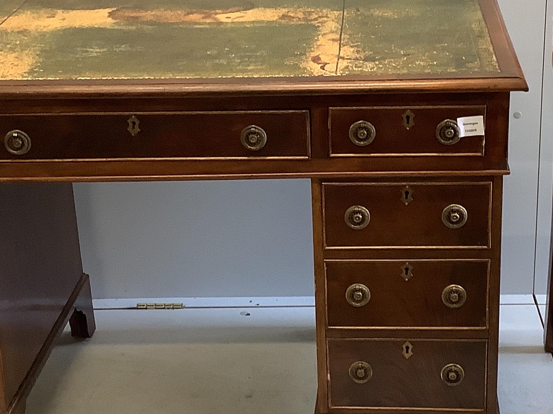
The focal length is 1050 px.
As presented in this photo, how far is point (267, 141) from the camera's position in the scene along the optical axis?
1.77 metres

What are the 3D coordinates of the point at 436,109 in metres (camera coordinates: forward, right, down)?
(1.72, 0.27, -0.16)

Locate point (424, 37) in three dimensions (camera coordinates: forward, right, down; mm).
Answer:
(1903, 271, -312)

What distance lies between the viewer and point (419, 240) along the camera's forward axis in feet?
6.00

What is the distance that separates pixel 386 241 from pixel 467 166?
20 cm

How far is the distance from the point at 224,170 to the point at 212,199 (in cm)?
83

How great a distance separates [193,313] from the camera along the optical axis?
2730mm

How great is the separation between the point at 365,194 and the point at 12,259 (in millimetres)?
750

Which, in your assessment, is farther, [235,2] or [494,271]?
[235,2]

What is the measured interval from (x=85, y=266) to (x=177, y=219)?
0.93 ft

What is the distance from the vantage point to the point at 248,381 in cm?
242

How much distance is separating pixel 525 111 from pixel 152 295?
1.07m

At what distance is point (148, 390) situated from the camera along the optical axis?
2421mm

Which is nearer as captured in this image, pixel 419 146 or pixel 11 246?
pixel 419 146

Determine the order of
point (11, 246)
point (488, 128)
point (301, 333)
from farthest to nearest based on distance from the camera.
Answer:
point (301, 333)
point (11, 246)
point (488, 128)

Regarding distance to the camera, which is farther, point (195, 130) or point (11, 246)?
point (11, 246)

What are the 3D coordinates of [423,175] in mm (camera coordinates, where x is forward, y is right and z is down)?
(1774, 251, -54)

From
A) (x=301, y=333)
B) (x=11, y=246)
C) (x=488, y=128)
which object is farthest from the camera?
(x=301, y=333)

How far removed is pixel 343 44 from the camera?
6.18 ft

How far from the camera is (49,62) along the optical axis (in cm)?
184

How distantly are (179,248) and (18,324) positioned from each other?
25.0 inches

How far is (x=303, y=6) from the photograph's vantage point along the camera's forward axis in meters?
2.13

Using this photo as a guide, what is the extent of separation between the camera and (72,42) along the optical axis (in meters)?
1.95
